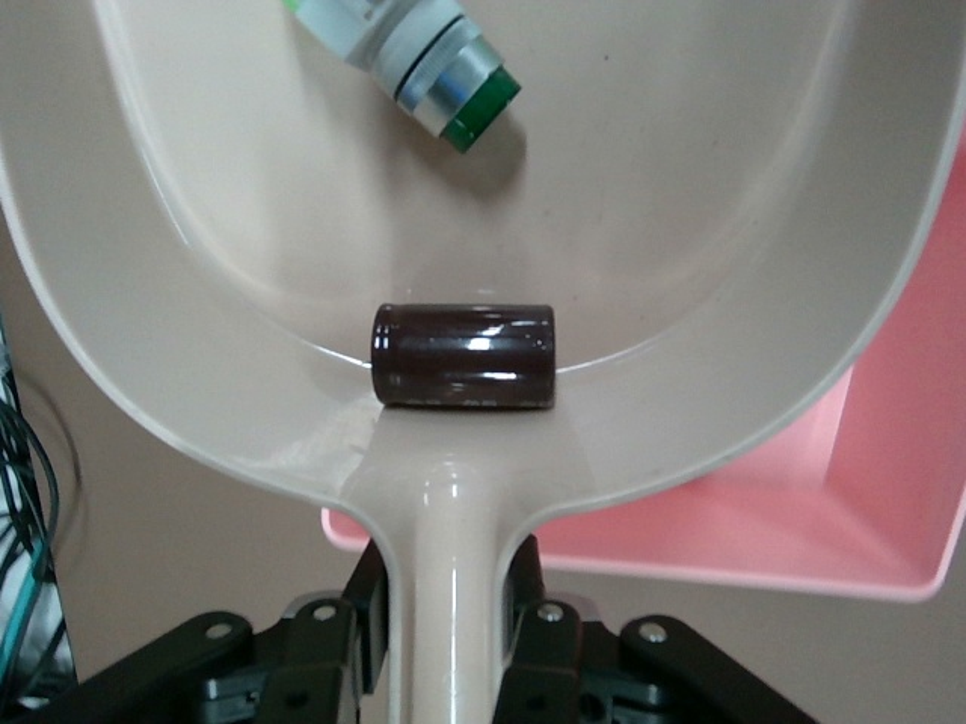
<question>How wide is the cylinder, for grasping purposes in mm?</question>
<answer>Approximately 29 millimeters</answer>
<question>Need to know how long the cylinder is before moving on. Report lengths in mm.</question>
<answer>Approximately 50 millimeters</answer>
